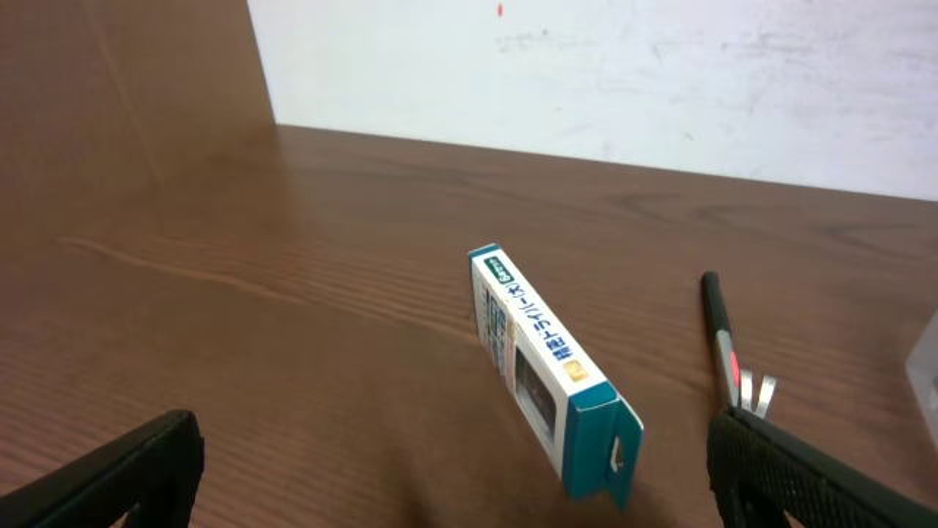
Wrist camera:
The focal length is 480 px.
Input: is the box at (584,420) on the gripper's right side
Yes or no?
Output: yes
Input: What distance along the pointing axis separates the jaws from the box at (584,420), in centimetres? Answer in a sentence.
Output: In the gripper's forward direction, the gap from the tips to the box at (584,420) measures 9 centimetres.
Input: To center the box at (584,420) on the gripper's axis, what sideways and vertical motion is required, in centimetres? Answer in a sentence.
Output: In the gripper frame, pointing the fingers straight at the box at (584,420) calls for a shift of 5 centimetres right and 8 centimetres down.
